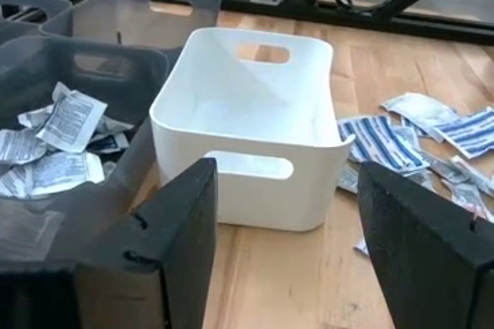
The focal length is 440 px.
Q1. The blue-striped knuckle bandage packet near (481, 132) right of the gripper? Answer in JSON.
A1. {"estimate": true}

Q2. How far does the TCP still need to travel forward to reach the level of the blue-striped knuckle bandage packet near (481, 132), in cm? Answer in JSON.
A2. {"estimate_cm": 33.0}

